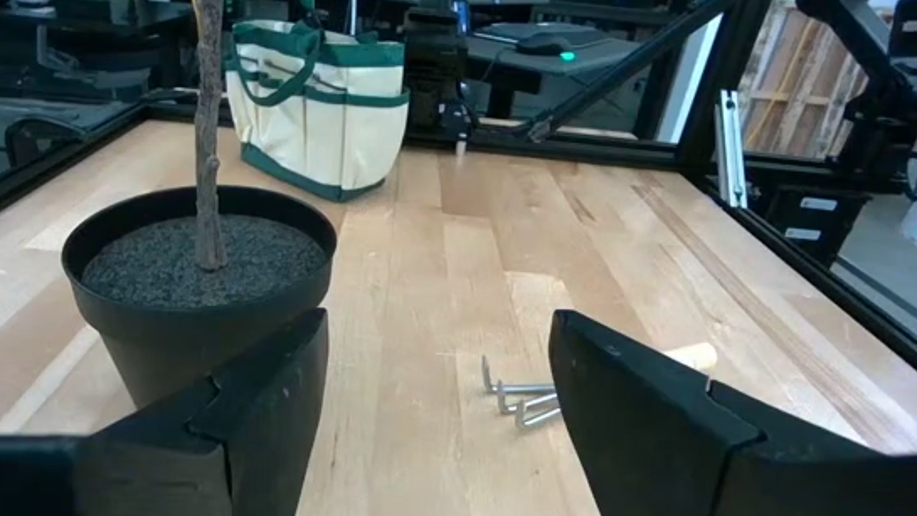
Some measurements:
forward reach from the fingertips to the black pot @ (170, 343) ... 9.4 centimeters
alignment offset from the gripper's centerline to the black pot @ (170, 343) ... left 9.8 centimeters / down 6.0 centimeters
